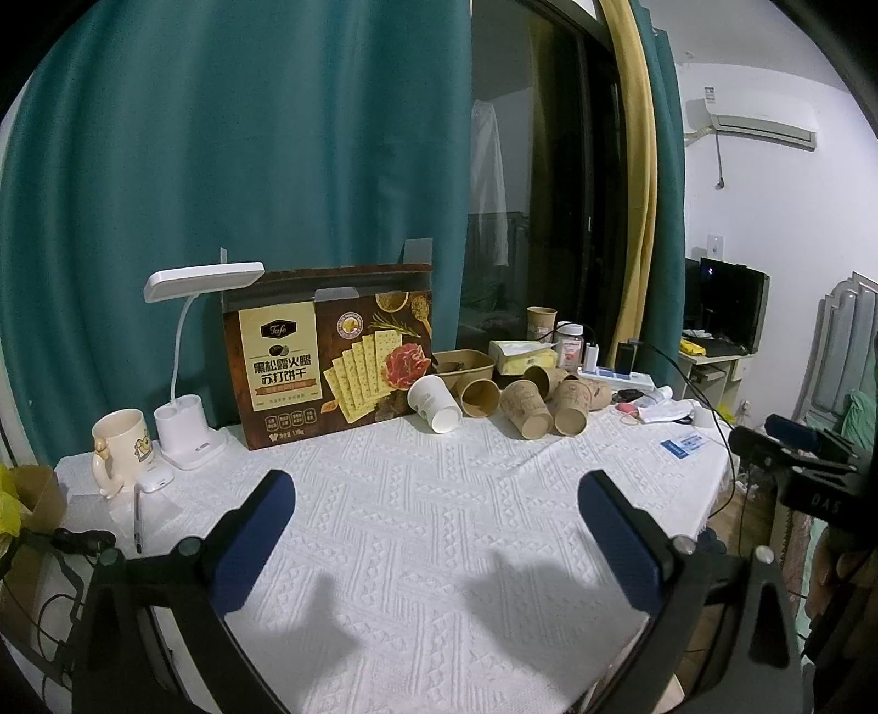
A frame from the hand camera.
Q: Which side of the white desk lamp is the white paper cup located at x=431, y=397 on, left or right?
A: right
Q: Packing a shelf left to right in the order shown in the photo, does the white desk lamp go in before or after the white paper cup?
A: before
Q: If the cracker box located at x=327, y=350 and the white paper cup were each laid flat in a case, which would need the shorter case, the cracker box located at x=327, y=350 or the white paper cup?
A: the white paper cup
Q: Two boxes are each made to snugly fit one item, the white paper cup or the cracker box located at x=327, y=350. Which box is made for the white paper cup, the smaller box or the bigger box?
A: the smaller box
